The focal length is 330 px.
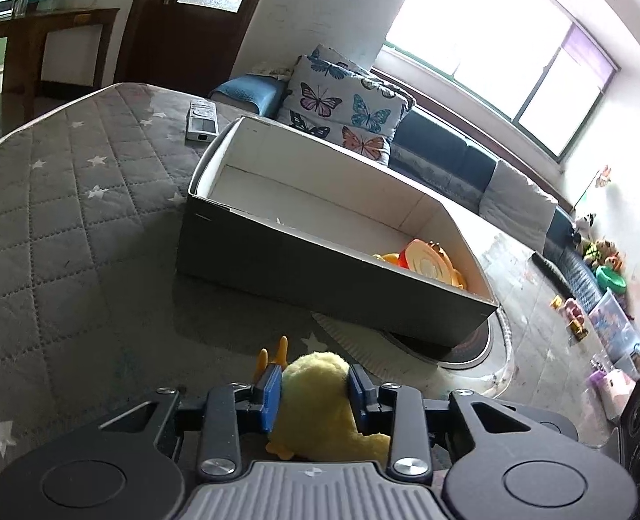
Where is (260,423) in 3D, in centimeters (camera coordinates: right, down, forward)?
(-1.9, 5.2, 9.5)

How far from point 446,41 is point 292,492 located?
9.746ft

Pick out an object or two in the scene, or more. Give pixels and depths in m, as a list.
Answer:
- orange toy [428,262]: 0.289 m
- box [313,264]: 0.231 m

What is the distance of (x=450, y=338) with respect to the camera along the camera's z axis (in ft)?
0.988

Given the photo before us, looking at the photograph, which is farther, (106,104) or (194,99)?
(194,99)

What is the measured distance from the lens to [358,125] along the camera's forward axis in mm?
1583

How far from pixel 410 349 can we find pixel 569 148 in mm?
3390

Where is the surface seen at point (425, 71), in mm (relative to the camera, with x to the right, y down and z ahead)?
(812, -1479, 2172)

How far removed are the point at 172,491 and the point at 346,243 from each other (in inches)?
12.89

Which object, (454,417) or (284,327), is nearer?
(454,417)

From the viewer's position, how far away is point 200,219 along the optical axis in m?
0.205

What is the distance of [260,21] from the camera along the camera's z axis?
1.578 meters

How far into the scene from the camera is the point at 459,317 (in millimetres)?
279

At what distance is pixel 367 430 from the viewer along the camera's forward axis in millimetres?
97

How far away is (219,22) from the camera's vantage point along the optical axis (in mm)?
1683

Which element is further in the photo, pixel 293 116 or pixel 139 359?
pixel 293 116

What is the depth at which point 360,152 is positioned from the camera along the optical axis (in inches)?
62.53

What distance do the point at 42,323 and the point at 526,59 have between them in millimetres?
3306
